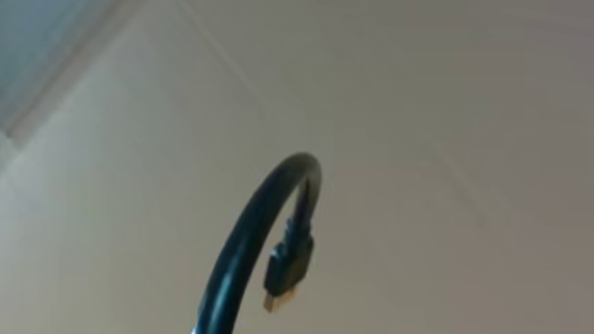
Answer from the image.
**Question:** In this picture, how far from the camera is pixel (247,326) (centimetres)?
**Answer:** 60 cm

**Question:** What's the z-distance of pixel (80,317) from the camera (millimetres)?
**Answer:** 647 mm

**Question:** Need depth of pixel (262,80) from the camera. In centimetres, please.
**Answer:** 53 cm

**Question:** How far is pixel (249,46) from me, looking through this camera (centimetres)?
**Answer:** 52 cm

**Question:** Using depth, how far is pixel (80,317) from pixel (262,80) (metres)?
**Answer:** 0.38 m

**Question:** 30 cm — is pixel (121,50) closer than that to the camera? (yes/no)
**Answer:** no

